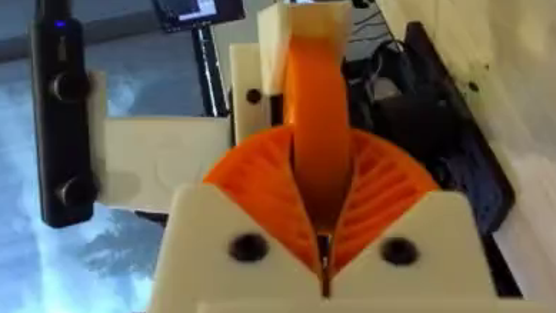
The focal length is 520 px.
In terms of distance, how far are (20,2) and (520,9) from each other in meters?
2.726

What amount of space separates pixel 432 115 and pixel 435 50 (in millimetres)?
75

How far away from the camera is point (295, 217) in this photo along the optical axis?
0.500 feet

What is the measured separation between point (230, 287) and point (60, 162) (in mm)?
227

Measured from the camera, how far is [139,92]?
237.2cm

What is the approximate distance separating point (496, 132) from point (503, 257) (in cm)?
11.5

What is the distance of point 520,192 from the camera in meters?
0.376

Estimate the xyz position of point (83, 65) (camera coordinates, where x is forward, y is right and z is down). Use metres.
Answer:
(0.318, -0.116, -0.055)

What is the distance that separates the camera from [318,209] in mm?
170

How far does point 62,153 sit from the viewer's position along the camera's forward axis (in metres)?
0.317

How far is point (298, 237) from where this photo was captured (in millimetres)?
147

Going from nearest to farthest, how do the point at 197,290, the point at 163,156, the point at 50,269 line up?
the point at 197,290 < the point at 163,156 < the point at 50,269

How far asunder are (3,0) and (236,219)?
286.9 cm

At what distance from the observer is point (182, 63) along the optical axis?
2411 millimetres

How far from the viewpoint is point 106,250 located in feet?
7.133

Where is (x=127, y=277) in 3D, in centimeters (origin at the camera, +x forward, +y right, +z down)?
(213.9, -58.2, 47.0)

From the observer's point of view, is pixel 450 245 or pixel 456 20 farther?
pixel 456 20

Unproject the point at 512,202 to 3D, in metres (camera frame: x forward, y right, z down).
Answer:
(0.389, 0.177, 0.035)

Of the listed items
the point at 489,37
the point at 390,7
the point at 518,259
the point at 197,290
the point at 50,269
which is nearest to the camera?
the point at 197,290

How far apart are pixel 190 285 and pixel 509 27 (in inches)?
11.63

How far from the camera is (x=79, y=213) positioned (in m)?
0.324

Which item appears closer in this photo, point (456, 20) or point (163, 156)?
point (163, 156)

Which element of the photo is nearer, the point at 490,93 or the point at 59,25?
the point at 59,25
